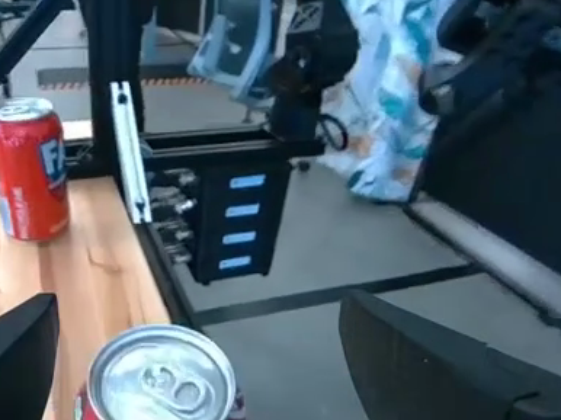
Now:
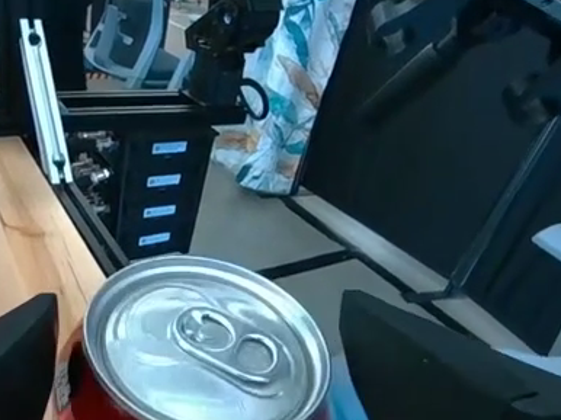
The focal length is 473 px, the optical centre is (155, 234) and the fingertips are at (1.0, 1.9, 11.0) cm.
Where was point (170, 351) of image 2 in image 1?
[137, 391]
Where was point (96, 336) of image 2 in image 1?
[95, 381]
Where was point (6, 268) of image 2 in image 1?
[88, 301]
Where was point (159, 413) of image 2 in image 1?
out of view
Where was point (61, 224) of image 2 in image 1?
[136, 262]
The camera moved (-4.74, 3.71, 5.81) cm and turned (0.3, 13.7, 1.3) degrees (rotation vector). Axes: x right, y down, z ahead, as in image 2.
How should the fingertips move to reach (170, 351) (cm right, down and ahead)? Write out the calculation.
Match in image 1: (137, 391)
Lens distortion: small
Corrected for the turn = (137, 391) rotated by (-0.3, -13.7, -1.3) degrees = (24, 401)
Parallax in x = 24 - 170 = -146 px
Pixels from centre = 24 - 155 = -131 px
Depth = (focal length * move right - pixels from centre * move ahead) / parallax = (473 * (-4.74) - (-131) * 5.81) / (-146) = (-2242.02 - (-761.11)) / (-146) = -1480.91 / (-146) = 10.1 cm
Right of the camera = (x - centre x) * depth / focal length = (170 - 155) * 10.1 / 473 = 0.3 cm
Down from the camera = (y - centre y) * depth / focal length = (351 - 234) * 10.1 / 473 = 2.5 cm
From the fingertips = (right, down, depth) - fingertips = (0.3, 2.5, 10.1) - (1.0, 1.9, 11.0) = (-0.7, 0.6, -0.9) cm
Would the fingertips close on that exact spot? yes
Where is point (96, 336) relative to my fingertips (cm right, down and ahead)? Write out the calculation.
Match in image 1: (95, 381)
Lens distortion: small
Corrected for the turn = (95, 381) rotated by (-0.3, -13.7, -1.3) degrees = (-22, 396)
Parallax in x = -22 - 96 = -118 px
Pixels from centre = -22 - 155 = -177 px
Depth = (focal length * move right - pixels from centre * move ahead) / parallax = (473 * (-4.74) - (-177) * 5.81) / (-118) = (-2242.02 - (-1028.37)) / (-118) = -1213.65 / (-118) = 10.3 cm
Right of the camera = (x - centre x) * depth / focal length = (96 - 155) * 10.3 / 473 = -1.3 cm
Down from the camera = (y - centre y) * depth / focal length = (336 - 234) * 10.3 / 473 = 2.2 cm
From the fingertips = (right, down, depth) - fingertips = (-1.3, 2.2, 10.3) - (1.0, 1.9, 11.0) = (-2.3, 0.3, -0.7) cm
Would the fingertips close on that exact spot? maybe
